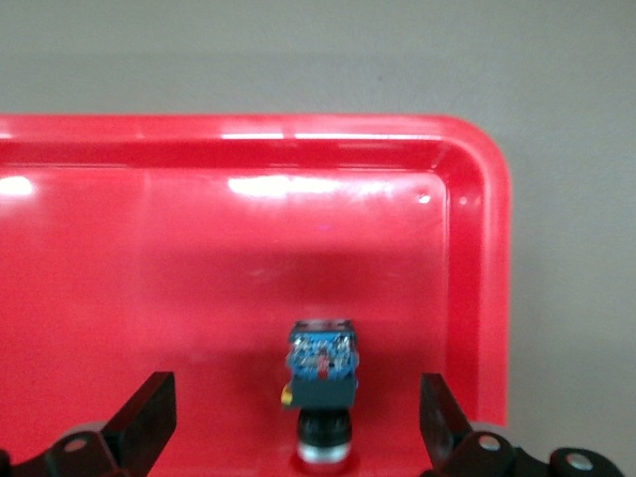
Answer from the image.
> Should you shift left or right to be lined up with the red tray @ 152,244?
left
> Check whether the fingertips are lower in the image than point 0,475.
no
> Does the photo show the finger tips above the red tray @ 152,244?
no
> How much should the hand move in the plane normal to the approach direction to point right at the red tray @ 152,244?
left by 89 mm; up by 44 mm
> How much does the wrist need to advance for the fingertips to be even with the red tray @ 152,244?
77 mm
